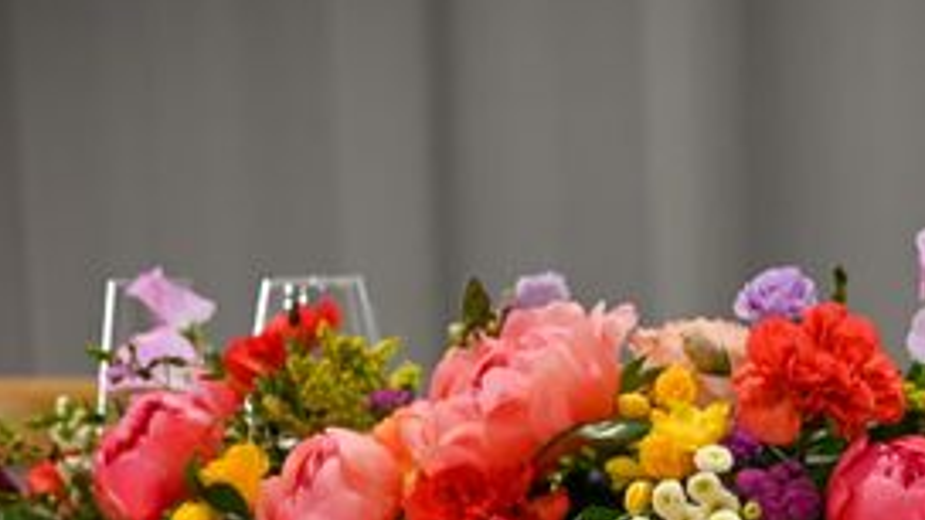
How wide should I open the fingers to get around the red carnation @ (x=817, y=375) (meters)? approximately 0.06 m
distance from the pink peony @ (x=518, y=389) to the red carnation @ (x=817, y=375) (meters)? approximately 0.12 m
What depth would a depth sensor at the camera report for the red carnation @ (x=817, y=375) (meters)? approximately 1.32 m
From where this photo was taken, how far away is the pink peony @ (x=518, y=389) (meters)? approximately 1.31 m
